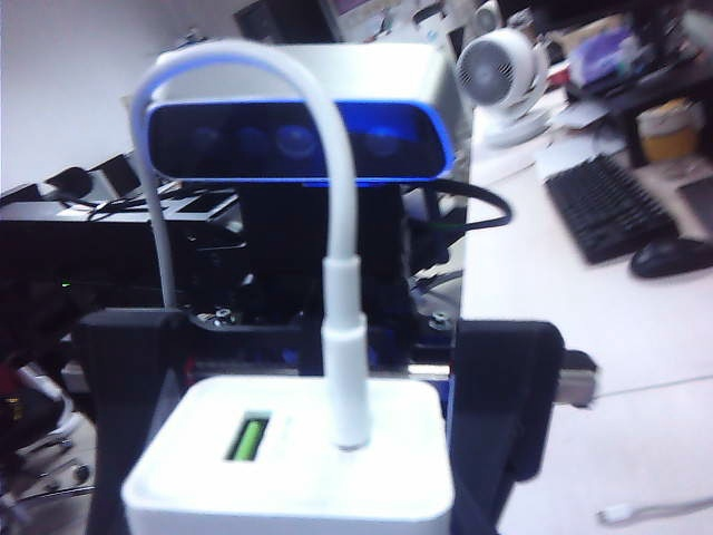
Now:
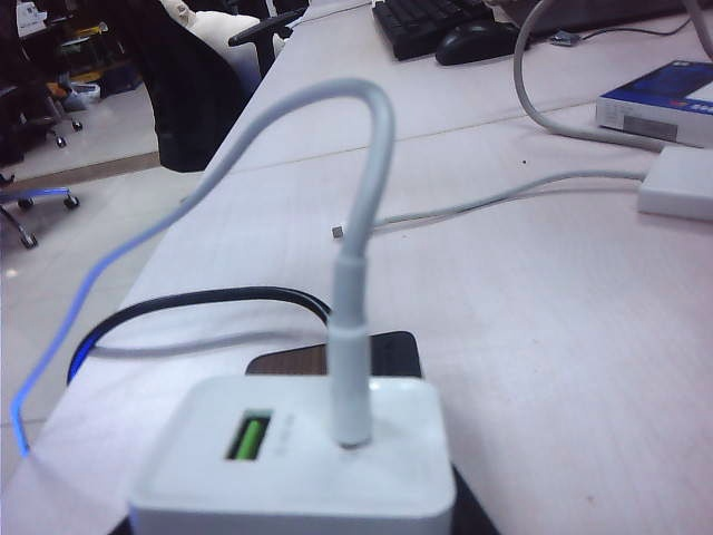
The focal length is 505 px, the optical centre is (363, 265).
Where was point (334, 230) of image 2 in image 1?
[601, 511]
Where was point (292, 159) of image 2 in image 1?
hidden
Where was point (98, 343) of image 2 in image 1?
out of view
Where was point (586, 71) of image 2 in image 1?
out of view
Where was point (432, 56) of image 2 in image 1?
[623, 261]
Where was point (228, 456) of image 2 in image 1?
on the gripper
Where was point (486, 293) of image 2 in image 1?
out of view
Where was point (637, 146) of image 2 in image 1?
out of view
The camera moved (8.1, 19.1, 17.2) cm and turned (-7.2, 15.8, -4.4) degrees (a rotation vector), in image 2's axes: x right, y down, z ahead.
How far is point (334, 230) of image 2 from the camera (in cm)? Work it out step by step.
Same point in image 1: (601, 511)
Lens distortion: small
With the camera's turn undone = (601, 511) rotated by (7.2, -15.8, 4.4) degrees = (425, 431)
Shift in y = 431 - 230 = 201 px
Pixels from centre = 431 - 265 = 166 px
Depth = (focal length * move down - pixels from centre * move ahead) / shift = (505 * 19.1 - 166 * 17.2) / 201 = (9645.5 - 2855.2) / 201 = 6790.3 / 201 = 33.8 cm
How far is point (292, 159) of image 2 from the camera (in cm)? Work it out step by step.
Same point in image 1: hidden, so can't triangulate
Depth by eye: about 47.9 cm
